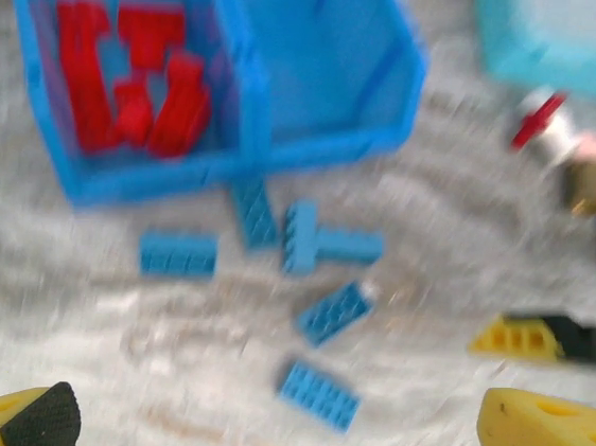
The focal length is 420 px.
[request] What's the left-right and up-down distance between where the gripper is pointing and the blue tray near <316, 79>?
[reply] 46 millimeters right; 49 millimeters up
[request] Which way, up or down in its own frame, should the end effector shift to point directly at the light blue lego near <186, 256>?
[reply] Down
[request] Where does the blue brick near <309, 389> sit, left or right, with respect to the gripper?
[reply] Right
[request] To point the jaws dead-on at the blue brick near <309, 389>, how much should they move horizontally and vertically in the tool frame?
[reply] 30 millimeters right; 176 millimeters down
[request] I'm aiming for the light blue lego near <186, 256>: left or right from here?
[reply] Left
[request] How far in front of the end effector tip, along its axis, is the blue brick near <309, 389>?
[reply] About 193 millimeters
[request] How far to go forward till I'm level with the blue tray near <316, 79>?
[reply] About 421 millimeters
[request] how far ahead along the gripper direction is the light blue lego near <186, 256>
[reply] About 244 millimeters
